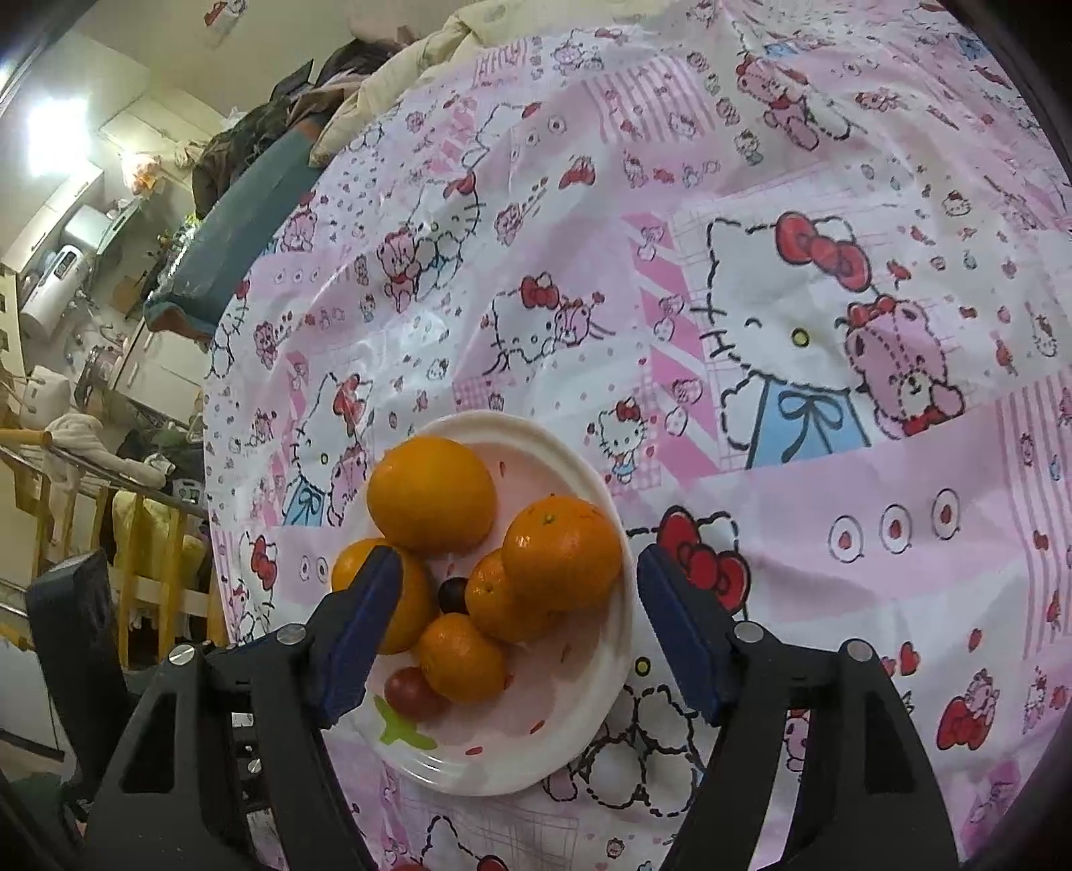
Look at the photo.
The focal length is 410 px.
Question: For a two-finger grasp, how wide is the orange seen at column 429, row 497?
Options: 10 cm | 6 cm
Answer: 6 cm

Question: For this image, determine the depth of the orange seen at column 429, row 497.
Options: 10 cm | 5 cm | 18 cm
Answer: 18 cm

